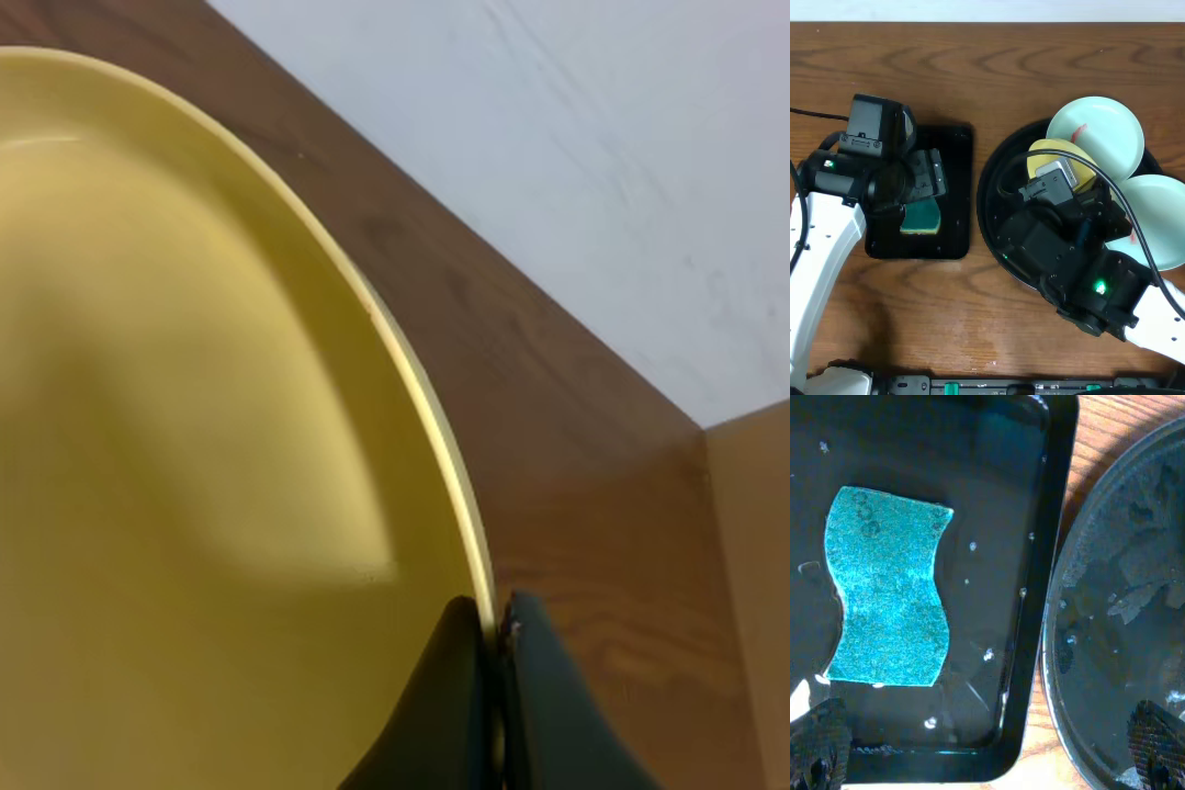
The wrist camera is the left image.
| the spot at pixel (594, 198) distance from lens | 624 mm. |
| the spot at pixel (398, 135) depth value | 590 mm. |
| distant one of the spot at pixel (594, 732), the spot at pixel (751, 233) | The spot at pixel (751, 233). |
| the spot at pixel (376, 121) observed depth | 582 mm. |
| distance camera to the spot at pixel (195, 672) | 122 mm. |
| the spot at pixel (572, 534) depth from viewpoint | 590 mm. |
